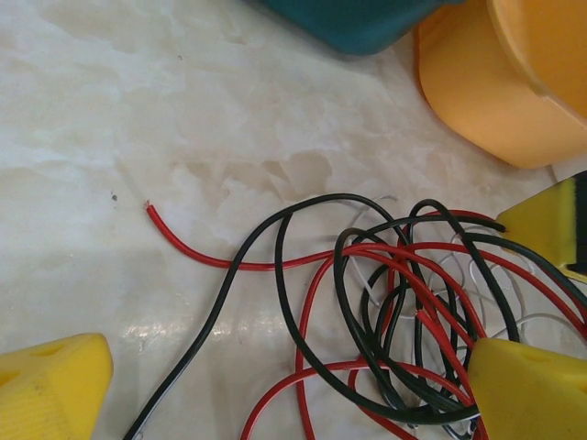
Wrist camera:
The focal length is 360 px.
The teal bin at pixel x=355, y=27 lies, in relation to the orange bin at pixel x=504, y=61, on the left side of it in the image.
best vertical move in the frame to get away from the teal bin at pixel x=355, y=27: down
